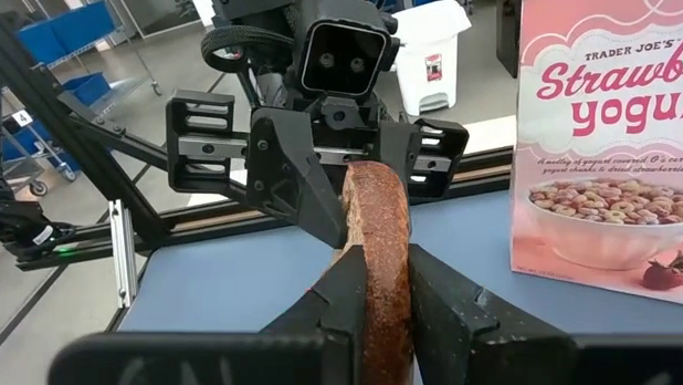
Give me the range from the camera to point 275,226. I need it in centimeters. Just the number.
53.8
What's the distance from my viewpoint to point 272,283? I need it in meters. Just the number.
0.459
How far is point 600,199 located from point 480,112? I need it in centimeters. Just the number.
210.7
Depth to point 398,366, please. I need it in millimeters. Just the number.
86
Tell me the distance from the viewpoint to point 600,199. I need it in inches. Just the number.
11.1
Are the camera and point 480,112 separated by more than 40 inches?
Yes.
